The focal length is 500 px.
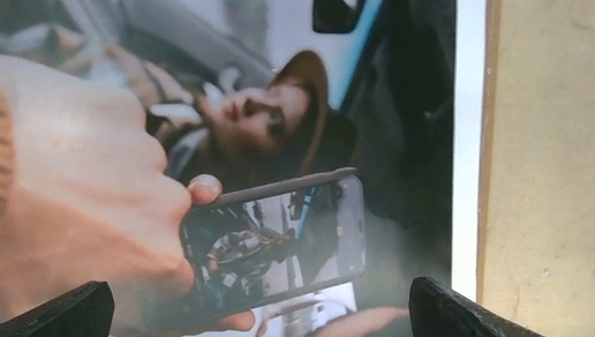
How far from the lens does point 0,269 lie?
25.0 centimetres

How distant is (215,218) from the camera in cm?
27.4

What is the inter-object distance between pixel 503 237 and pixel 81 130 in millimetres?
264

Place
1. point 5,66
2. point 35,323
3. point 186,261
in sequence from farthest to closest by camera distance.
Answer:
point 186,261 → point 5,66 → point 35,323

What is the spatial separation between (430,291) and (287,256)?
16.3 cm

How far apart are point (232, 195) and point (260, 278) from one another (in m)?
0.053

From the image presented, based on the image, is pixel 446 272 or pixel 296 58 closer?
pixel 296 58

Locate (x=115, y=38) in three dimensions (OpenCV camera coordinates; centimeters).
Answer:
(-9.0, -6.4, 24.7)

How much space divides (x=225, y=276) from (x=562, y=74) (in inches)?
9.47

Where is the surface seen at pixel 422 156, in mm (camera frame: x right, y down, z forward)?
(74, -7, 297)

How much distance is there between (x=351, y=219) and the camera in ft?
0.962

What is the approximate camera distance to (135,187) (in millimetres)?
260

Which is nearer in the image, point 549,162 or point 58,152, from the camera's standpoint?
point 58,152

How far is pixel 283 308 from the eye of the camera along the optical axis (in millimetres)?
293

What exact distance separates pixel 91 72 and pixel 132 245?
0.301 ft

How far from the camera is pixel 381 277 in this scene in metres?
0.305

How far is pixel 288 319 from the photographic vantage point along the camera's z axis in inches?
11.61

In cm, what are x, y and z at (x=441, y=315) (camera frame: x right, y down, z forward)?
(3.5, 3.6, 12.0)

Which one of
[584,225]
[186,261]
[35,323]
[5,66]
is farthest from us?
[584,225]

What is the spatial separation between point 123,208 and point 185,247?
0.039 metres

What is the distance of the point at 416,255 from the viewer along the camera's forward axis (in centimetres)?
30.8

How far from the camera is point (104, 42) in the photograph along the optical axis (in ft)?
0.807

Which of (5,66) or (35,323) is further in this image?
(5,66)
